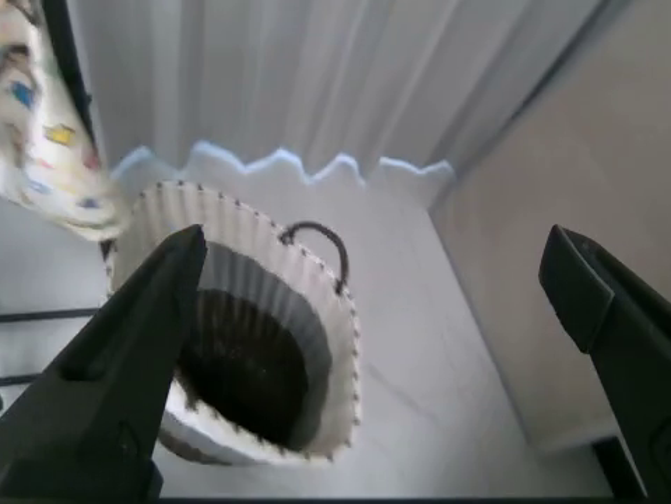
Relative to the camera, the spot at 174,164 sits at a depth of 1311 mm.
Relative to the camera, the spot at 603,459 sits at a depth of 1245 mm.
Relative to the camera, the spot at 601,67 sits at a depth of 1026 mm.
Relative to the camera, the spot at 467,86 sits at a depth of 1345 mm.
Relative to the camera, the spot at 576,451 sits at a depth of 1252 mm.
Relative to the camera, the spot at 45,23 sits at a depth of 420 mm.
